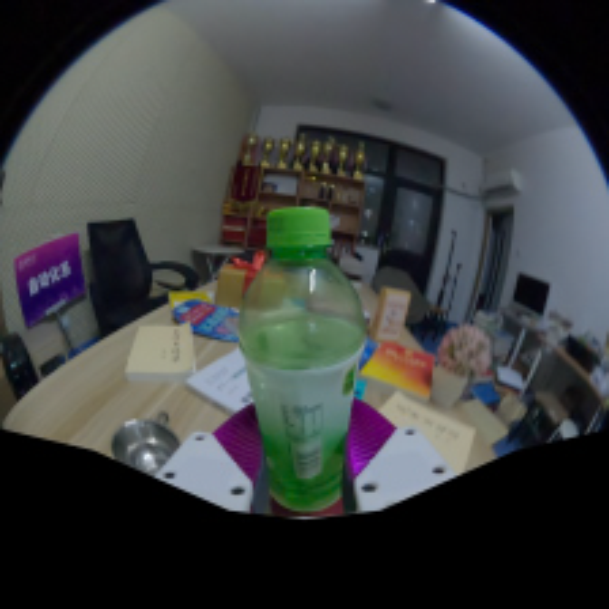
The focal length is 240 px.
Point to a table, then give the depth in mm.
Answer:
(164, 381), 332 mm

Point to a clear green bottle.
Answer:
(300,354)

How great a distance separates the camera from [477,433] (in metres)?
0.301

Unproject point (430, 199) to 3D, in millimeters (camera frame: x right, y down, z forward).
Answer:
(1879, -1555, 2967)

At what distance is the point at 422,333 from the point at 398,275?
34.70 inches

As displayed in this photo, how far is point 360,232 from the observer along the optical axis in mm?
3180

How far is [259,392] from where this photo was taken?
0.089 meters

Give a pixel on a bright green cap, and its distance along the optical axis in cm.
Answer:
(297,235), 8.3 cm

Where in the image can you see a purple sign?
[50, 273]

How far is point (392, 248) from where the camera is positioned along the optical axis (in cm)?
320.5

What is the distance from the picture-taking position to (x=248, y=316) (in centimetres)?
8.6

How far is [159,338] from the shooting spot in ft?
1.381

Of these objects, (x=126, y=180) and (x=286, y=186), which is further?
(x=286, y=186)

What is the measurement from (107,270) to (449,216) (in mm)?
4049

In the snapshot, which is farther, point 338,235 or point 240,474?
point 338,235

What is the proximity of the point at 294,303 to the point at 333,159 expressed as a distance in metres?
3.326

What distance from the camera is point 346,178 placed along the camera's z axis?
8.913ft

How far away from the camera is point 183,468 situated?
0.065 m

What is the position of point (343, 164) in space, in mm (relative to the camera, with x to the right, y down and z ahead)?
(508, -1860, 2771)

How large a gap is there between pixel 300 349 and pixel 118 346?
50.1 cm

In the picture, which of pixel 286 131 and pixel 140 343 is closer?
pixel 140 343
